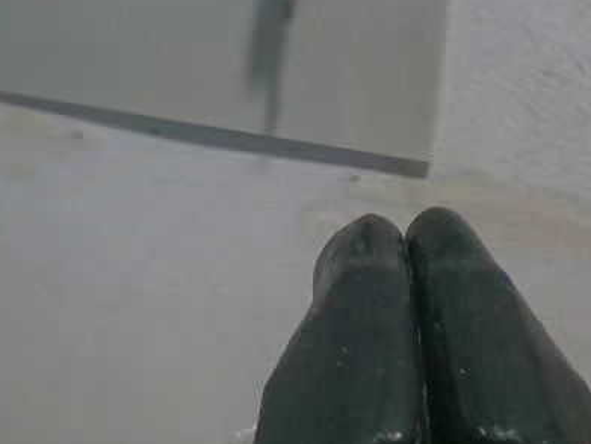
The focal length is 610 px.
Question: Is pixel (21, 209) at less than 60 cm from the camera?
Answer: yes

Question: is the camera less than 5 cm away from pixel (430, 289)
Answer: no

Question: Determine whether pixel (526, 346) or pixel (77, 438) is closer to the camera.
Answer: pixel (526, 346)

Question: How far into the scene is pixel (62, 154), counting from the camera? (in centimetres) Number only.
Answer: 38.8

